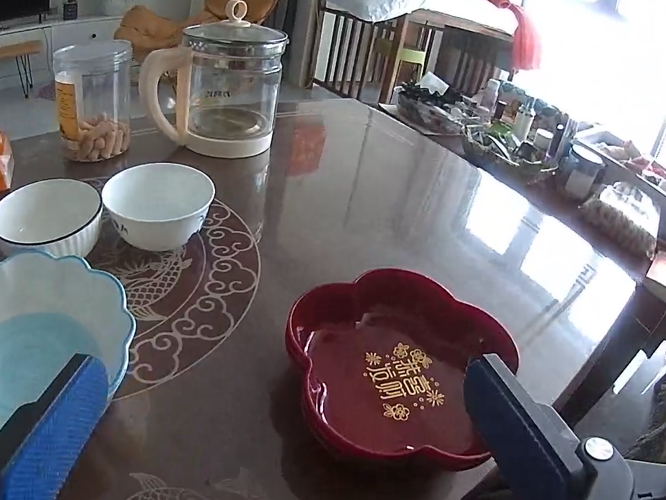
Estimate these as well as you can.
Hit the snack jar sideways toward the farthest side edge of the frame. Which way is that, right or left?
Right.

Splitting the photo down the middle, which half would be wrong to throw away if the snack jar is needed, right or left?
Left.

